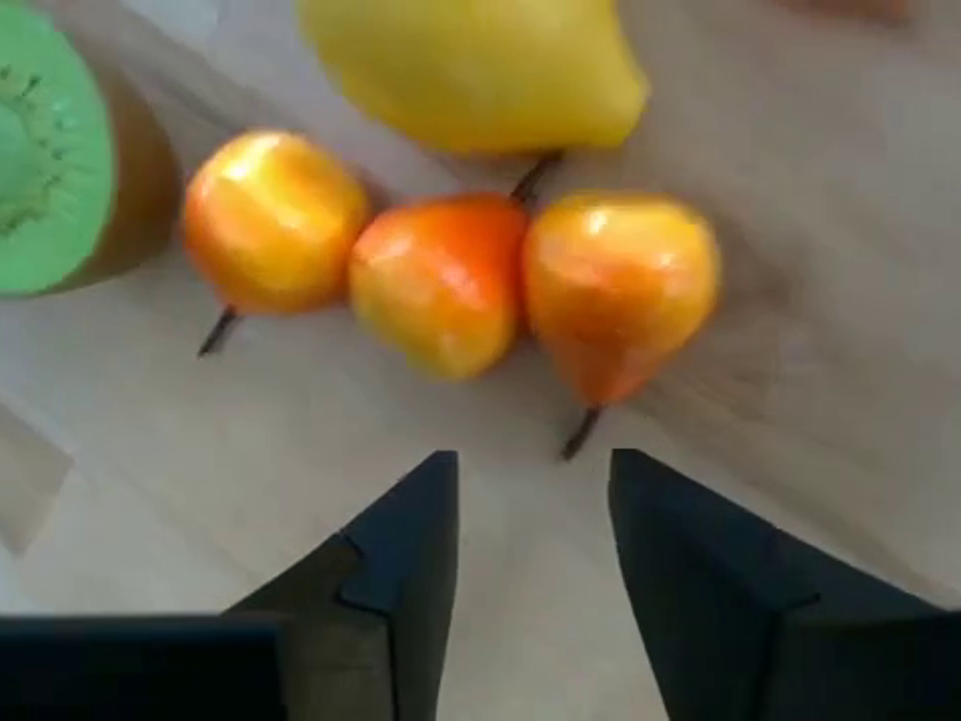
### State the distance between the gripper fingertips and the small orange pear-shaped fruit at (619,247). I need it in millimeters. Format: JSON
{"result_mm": 39}

